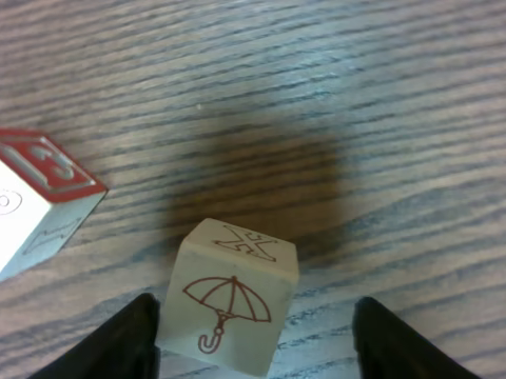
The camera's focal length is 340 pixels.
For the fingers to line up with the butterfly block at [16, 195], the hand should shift 6.1 centimetres left.
